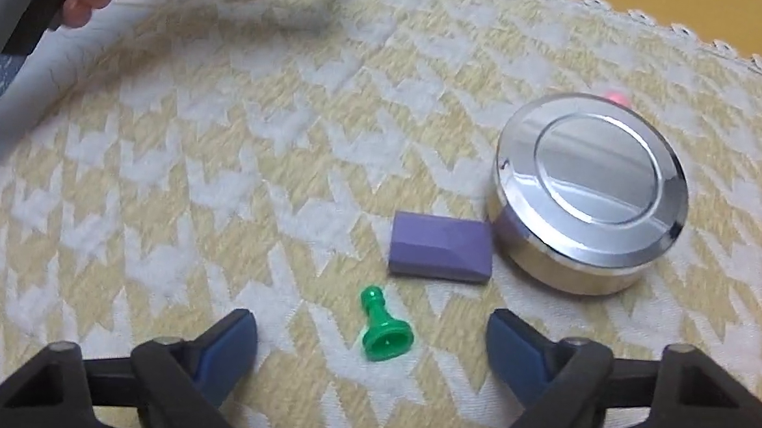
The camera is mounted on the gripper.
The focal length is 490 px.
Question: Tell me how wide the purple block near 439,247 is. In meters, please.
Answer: about 0.023 m

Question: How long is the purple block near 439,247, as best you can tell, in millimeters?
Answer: about 37 mm

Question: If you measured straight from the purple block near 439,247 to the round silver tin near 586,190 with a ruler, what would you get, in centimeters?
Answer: about 5.5 cm

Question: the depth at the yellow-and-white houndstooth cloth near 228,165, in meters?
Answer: about 0.210 m

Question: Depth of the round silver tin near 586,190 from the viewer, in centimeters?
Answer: about 15.5 cm

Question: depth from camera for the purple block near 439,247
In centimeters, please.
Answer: about 16.7 cm

